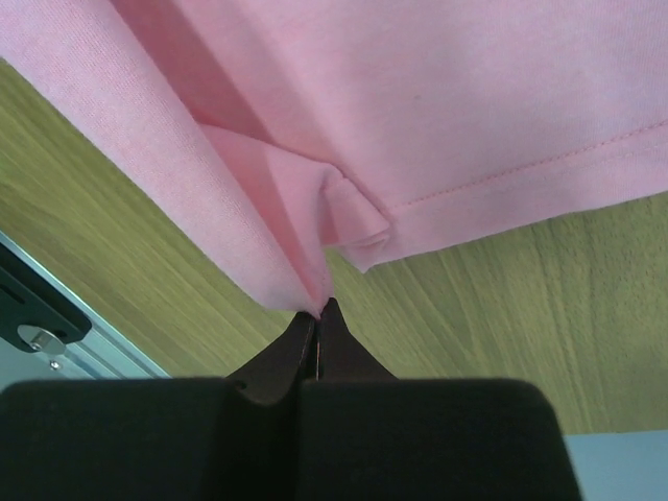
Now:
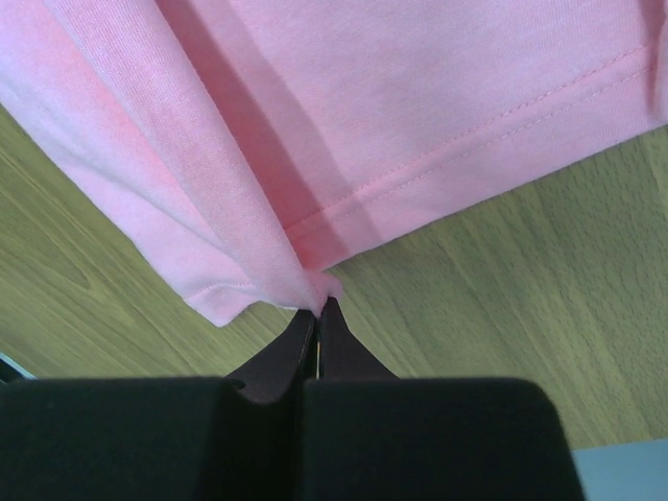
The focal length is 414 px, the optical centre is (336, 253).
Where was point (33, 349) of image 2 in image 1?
[114, 290]
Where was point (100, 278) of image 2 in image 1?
hidden
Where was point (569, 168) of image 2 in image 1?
out of view
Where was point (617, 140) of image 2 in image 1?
out of view
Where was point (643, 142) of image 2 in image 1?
out of view
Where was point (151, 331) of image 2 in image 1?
hidden
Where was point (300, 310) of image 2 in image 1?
on the gripper
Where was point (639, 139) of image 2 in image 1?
out of view
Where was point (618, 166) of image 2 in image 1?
out of view
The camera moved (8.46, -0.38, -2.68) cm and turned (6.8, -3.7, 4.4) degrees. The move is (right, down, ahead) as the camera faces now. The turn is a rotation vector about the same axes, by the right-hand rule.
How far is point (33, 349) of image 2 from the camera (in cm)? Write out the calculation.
In image 1: (114, 290)
Lens distortion: small
Corrected for the turn = (114, 290) rotated by (-6.8, 3.7, -4.4) degrees = (149, 354)
Disparity in x = 149 - 33 = 116 px
Pixels from centre = 149 - 336 = -187 px
Depth = (focal length · move right - pixels from centre · move ahead) / disparity = (414 · 8.46 - (-187) · (-2.68)) / 116 = (3502.44 - 501.16) / 116 = 3001.28 / 116 = 25.9 cm
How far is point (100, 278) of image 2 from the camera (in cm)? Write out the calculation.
In image 1: hidden, so can't triangulate
Depth by eye ≈ 20.4 cm
